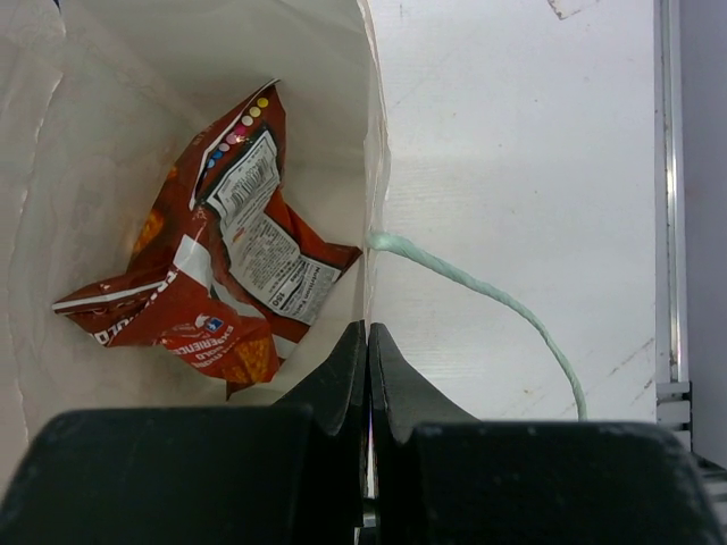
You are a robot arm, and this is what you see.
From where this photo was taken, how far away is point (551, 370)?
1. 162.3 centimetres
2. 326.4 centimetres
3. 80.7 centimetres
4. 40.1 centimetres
4. 40.1 centimetres
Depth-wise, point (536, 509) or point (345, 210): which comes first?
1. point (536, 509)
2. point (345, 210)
1. point (536, 509)
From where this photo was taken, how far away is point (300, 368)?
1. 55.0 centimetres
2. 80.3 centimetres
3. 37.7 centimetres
3. 37.7 centimetres
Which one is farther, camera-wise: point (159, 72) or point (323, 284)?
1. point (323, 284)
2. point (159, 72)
1. point (323, 284)
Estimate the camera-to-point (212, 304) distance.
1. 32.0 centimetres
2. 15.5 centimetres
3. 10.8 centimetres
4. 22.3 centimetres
4. 22.3 centimetres
